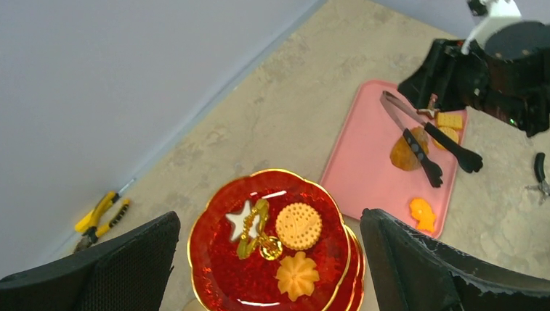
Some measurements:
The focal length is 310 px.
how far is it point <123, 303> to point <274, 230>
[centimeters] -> 23.3
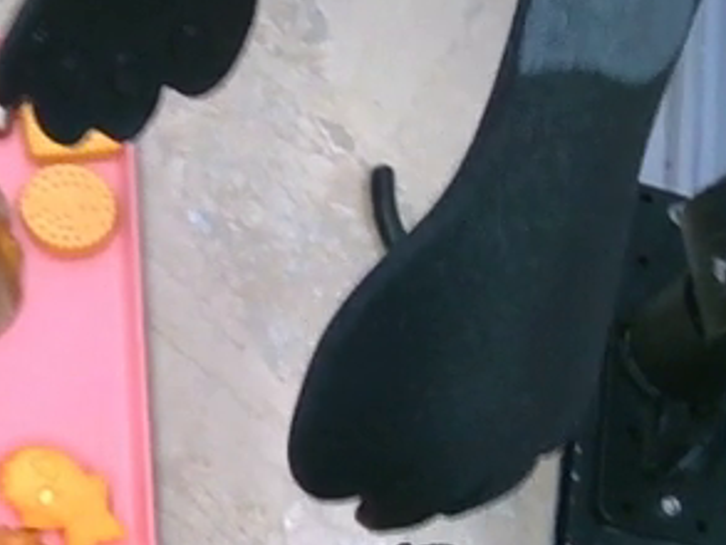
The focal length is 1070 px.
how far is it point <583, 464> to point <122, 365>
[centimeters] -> 23.5
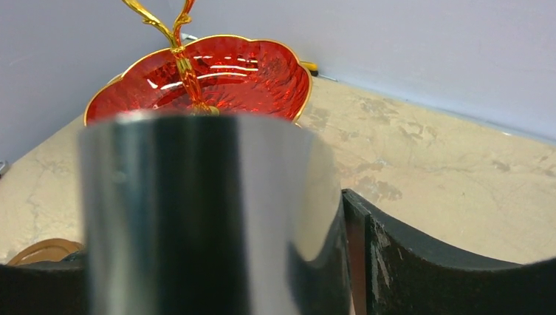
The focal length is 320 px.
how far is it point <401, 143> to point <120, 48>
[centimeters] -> 61.4
